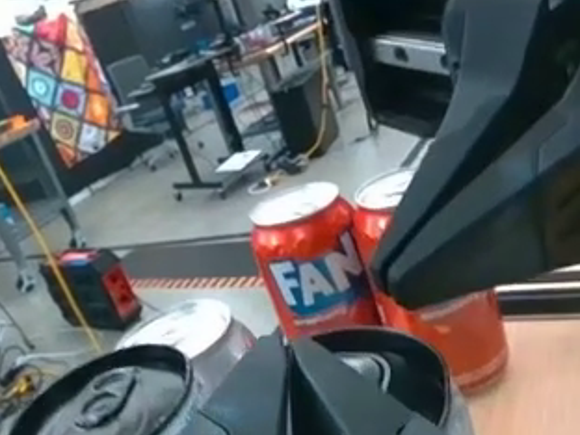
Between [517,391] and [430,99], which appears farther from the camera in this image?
[517,391]

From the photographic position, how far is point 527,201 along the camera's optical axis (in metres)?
0.130

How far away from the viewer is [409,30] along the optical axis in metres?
0.212

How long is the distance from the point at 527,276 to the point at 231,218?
3574mm

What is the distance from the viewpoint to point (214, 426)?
0.225 ft

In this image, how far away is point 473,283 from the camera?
135mm

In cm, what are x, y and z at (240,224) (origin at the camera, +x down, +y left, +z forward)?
(4.2, 29.7, 354.2)

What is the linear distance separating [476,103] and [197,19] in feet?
13.890

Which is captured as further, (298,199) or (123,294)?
(123,294)

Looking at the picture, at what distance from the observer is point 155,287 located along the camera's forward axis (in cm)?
309.7

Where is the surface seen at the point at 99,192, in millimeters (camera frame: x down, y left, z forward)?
(-218, 1669, 5150)

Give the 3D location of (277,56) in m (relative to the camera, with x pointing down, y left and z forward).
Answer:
(-1.246, 0.109, 4.796)

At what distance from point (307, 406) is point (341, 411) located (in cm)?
1.2

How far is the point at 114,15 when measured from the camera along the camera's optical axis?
4646 mm

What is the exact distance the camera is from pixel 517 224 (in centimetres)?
13.2

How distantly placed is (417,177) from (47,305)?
11.839ft

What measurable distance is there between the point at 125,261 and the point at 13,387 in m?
1.126

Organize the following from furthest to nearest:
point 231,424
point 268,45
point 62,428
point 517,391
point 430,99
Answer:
point 268,45
point 517,391
point 430,99
point 62,428
point 231,424

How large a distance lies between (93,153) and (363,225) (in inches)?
200.51

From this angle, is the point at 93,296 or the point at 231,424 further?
the point at 93,296

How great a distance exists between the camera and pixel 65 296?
2.863 metres

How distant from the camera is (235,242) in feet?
10.769

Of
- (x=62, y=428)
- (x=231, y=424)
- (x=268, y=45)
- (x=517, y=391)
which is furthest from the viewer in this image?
(x=268, y=45)
